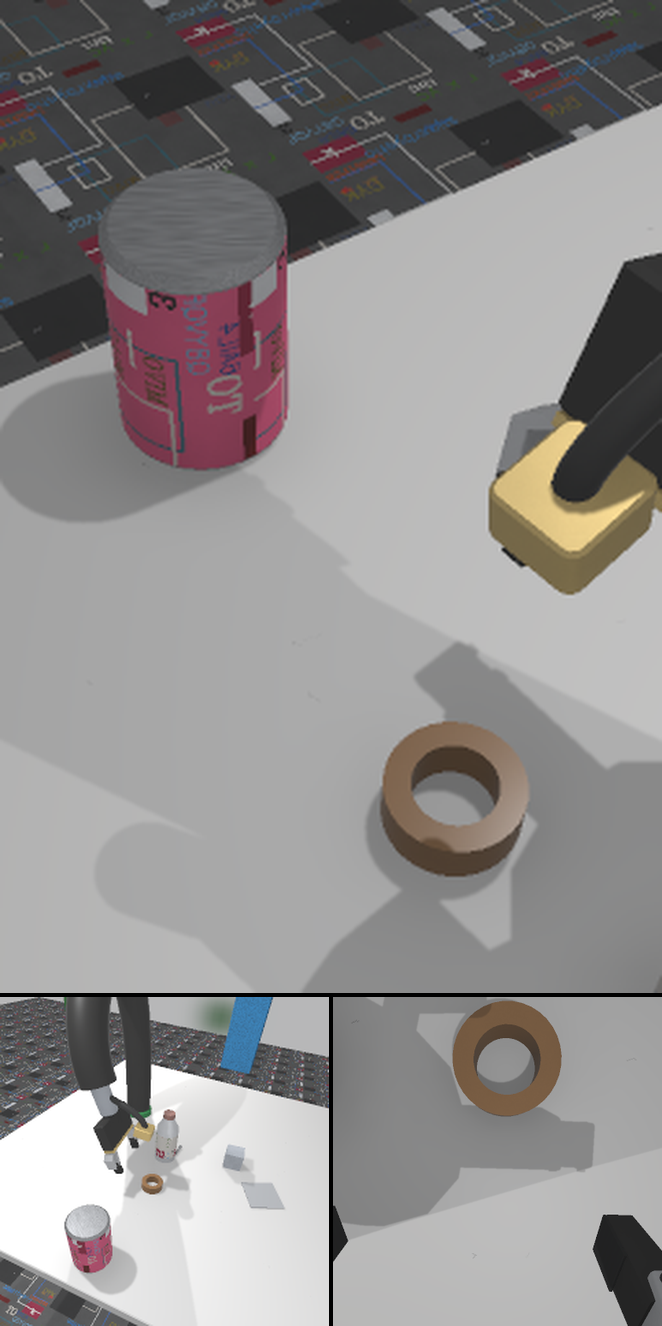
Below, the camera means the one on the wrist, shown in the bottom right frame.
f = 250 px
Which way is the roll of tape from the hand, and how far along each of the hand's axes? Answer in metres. right 0.018, up 0.062, forward 0.069
